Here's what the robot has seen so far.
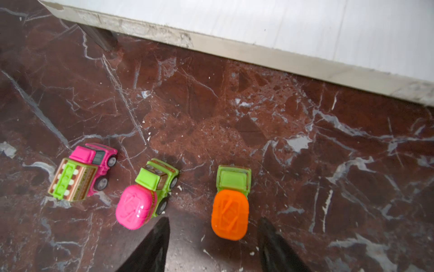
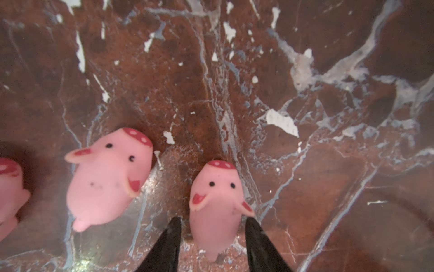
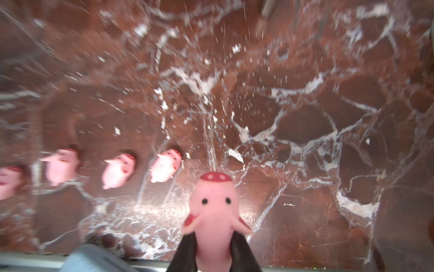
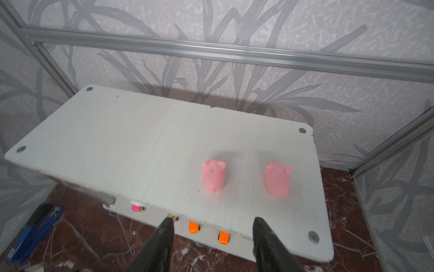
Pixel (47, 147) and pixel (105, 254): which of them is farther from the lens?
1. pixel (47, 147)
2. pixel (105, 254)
2.
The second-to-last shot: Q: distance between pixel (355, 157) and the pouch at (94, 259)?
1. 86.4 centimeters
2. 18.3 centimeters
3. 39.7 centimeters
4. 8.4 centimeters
3.
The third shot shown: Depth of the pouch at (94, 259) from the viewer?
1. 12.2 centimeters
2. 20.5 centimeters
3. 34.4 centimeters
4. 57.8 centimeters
2.
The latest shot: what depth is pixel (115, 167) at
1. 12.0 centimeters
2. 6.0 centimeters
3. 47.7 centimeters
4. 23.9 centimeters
4.
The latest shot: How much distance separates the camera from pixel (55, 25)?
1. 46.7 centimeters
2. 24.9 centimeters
1.
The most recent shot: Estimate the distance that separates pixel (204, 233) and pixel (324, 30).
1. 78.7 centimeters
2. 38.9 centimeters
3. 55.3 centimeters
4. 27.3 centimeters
3.
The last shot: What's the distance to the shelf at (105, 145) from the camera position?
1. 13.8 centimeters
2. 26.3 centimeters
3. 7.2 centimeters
2.
